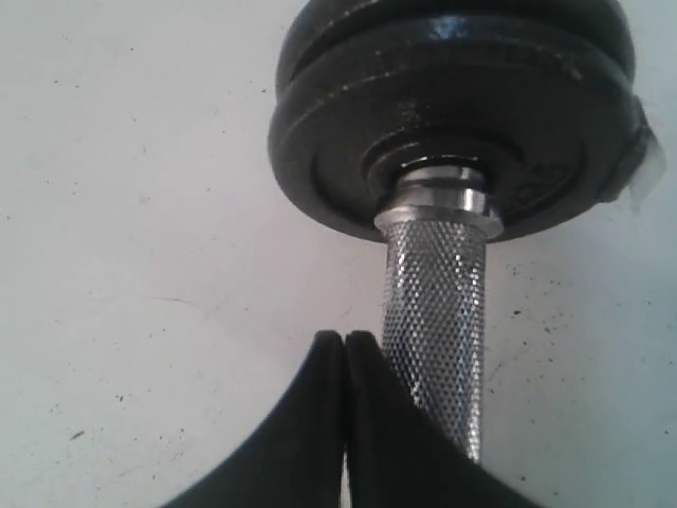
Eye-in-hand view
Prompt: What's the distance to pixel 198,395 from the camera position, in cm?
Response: 17.7 cm

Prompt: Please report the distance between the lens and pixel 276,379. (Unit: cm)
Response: 17.6 cm

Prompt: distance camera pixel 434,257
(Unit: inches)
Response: 4.2 in

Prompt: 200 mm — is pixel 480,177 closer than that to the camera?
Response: Yes

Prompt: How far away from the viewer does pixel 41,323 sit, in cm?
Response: 19.3 cm

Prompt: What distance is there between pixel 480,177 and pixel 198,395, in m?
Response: 0.121 m

